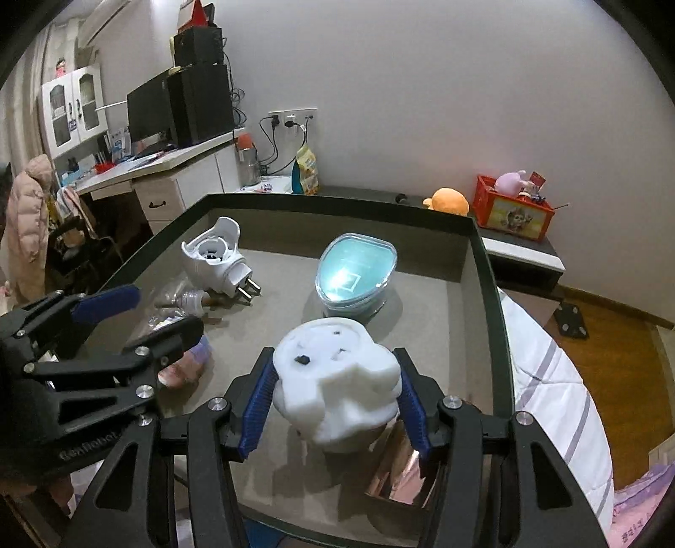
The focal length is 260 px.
**Question:** Find out if the point at 283,170 is farther than 3m from the camera
Return a boolean.
**Answer:** False

**Question:** Measure the straight-line distance from the point at 179,195 to the point at 327,264. Report lengths in meters. No need to be exact. Number only.
**Answer:** 0.89

**Question:** Camera distance of the point at 327,264 in meters? No need to be exact. Number only.
**Answer:** 0.19

